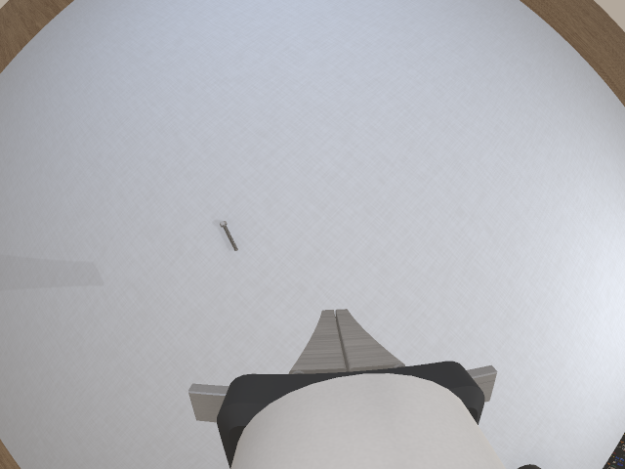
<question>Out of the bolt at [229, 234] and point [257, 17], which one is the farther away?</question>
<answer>point [257, 17]</answer>
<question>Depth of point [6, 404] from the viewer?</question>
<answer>about 0.243 m</answer>
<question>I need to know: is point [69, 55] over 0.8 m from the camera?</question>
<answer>no</answer>
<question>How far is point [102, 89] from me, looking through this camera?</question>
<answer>about 0.329 m</answer>
